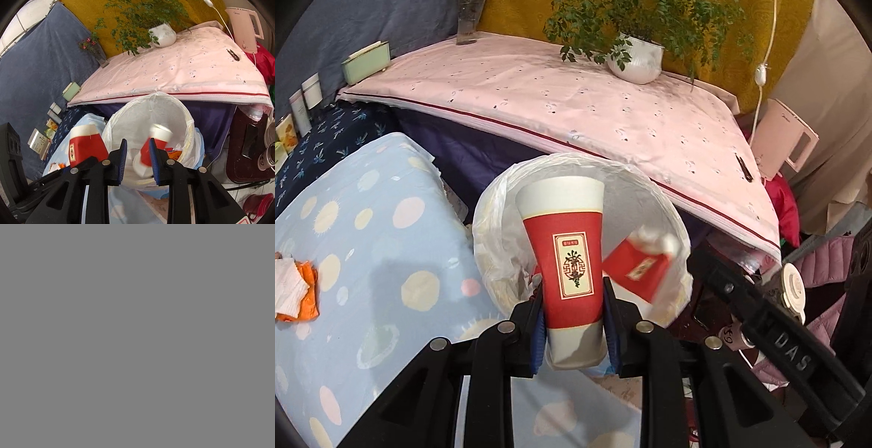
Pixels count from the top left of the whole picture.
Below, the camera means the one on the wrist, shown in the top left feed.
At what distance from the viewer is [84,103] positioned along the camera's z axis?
62.7 centimetres

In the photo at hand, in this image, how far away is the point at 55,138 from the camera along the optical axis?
73.6 centimetres

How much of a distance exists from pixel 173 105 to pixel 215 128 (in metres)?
0.425

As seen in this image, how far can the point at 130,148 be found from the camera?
0.377 metres

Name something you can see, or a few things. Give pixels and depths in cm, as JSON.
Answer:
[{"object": "potted plant", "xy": [161, 34], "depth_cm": 44.2}, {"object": "bin", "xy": [172, 110], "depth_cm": 29.1}]

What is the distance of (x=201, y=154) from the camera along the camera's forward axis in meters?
0.206

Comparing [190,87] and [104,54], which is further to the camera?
[104,54]

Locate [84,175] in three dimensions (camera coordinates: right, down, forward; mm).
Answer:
(-39, 43, 61)

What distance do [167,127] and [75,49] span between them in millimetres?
1244

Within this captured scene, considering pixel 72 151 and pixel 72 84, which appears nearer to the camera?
pixel 72 151

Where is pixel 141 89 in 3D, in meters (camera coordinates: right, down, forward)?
(0.011, -0.081, 0.323)

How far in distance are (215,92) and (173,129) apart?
0.205 meters

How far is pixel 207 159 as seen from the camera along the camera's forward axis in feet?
2.176

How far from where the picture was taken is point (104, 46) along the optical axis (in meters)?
0.974

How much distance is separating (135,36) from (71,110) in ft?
2.957

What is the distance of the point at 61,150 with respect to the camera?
459 mm

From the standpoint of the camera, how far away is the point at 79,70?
1007 mm

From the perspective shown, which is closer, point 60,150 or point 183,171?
point 183,171
